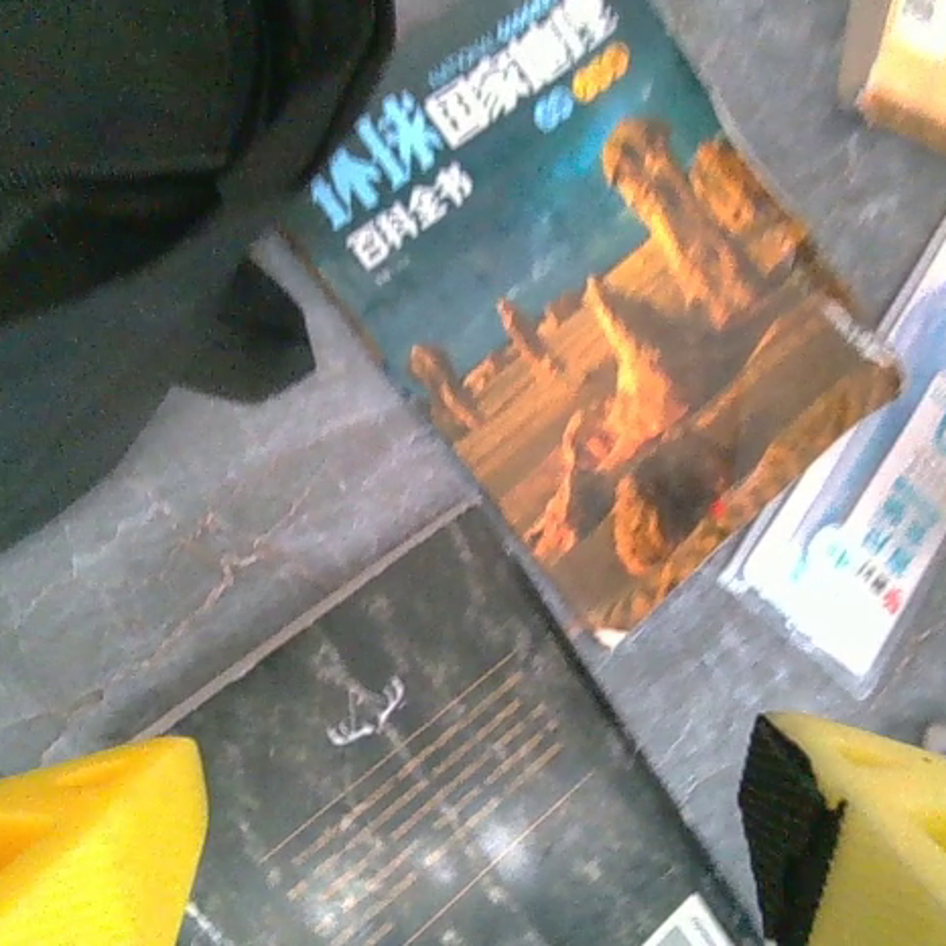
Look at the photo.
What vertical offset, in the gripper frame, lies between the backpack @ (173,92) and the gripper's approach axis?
0.068 metres up in the tool frame.

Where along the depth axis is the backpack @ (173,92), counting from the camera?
Roughly 0.255 metres.

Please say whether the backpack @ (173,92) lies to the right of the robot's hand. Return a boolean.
false

